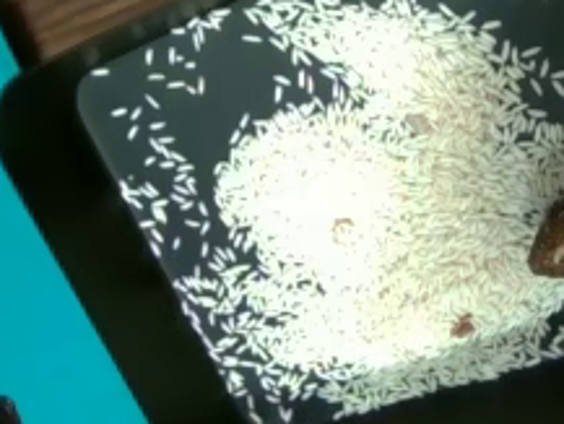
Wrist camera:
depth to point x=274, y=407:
14 inches
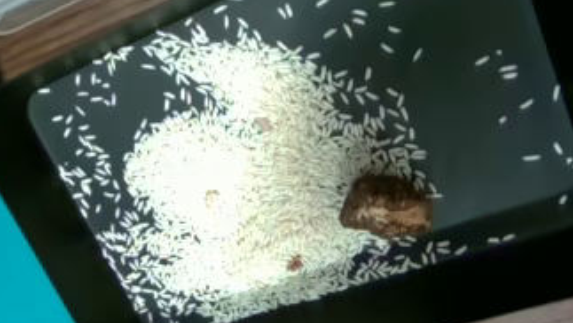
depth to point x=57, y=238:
12 inches
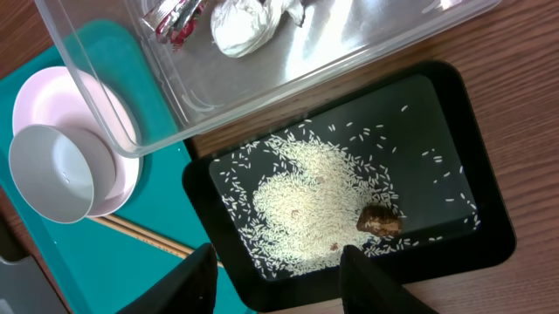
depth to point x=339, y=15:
10 inches
